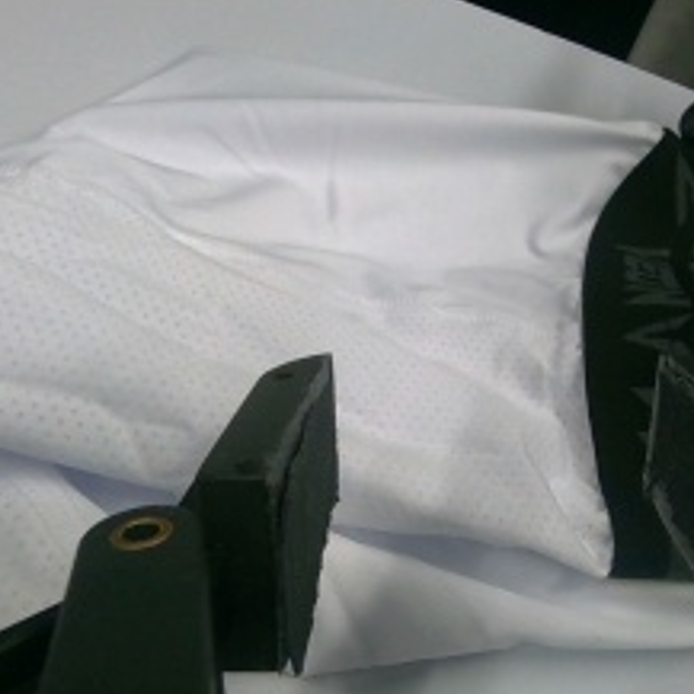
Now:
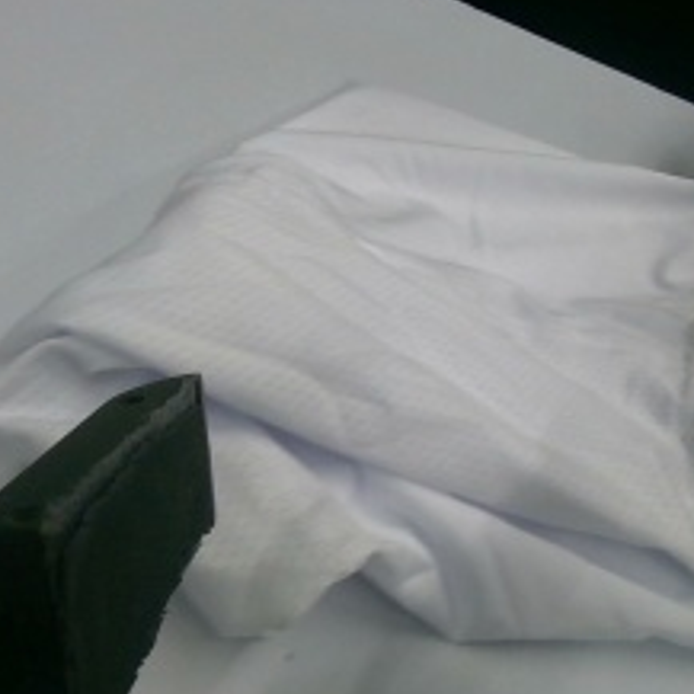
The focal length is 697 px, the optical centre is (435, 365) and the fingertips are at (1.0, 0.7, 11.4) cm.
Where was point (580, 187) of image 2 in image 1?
[459, 136]
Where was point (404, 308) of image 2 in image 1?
[225, 306]
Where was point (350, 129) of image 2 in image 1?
[181, 93]
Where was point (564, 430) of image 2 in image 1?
[416, 422]
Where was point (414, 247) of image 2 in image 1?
[246, 232]
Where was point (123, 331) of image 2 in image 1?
out of view
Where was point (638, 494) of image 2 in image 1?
[500, 486]
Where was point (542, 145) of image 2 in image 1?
[416, 96]
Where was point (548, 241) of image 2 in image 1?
[415, 205]
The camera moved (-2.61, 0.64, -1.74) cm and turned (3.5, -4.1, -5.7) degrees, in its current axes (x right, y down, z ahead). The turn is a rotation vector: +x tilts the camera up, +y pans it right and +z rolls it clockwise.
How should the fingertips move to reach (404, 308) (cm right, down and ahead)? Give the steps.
Match in image 1: (225, 306)
Lens distortion: small
Corrected for the turn = (225, 306) rotated by (-3.5, 4.1, 5.7) degrees = (284, 332)
Disparity in x = 284 − 404 = -120 px
Pixels from centre = 284 − 435 = -151 px
Depth = (focal length × move right − pixels from centre × move ahead) ÷ disparity = (697 × (-2.61) − (-151) × (-1.74)) ÷ (-120) = (-1819.17 − 262.74) ÷ (-120) = -2081.91 ÷ (-120) = 17.3 cm
Right of the camera = (x − centre x) × depth ÷ focal length = (404 − 435) × 17.3 ÷ 697 = -0.8 cm
Down from the camera = (y − centre y) × depth ÷ focal length = (308 − 365) × 17.3 ÷ 697 = -1.4 cm
Offset = (right, down, depth) − fingertips = (-0.8, -1.4, 17.3) − (1.0, 0.7, 11.4) = (-1.8, -2.1, 5.9) cm
Between the fingers? no
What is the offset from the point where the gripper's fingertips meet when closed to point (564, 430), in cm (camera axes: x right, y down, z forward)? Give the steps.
Match in image 1: (416, 422)
Lens distortion: small
Corrected for the turn = (416, 422) rotated by (-3.5, 4.1, 5.7) degrees = (458, 465)
Disparity in x = 458 − 564 = -106 px
Pixels from centre = 458 − 435 = 23 px
Depth = (focal length × move right − pixels from centre × move ahead) ÷ disparity = (697 × (-2.61) − 23 × (-1.74)) ÷ (-106) = (-1819.17 − (-40.02)) ÷ (-106) = -1779.15 ÷ (-106) = 16.8 cm
Right of the camera = (x − centre x) × depth ÷ focal length = (564 − 435) × 16.8 ÷ 697 = 3.1 cm
Down from the camera = (y − centre y) × depth ÷ focal length = (430 − 365) × 16.8 ÷ 697 = 1.6 cm
Offset = (right, down, depth) − fingertips = (3.1, 1.6, 16.8) − (1.0, 0.7, 11.4) = (2.1, 0.9, 5.4) cm
Between the fingers? no
